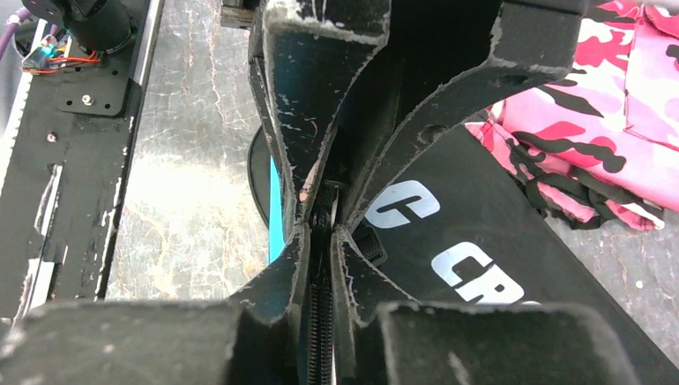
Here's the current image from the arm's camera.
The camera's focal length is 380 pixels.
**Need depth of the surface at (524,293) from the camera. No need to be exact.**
378 mm

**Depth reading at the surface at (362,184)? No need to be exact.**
133 mm

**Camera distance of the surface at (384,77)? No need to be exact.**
116 mm

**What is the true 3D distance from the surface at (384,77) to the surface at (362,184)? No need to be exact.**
37 mm

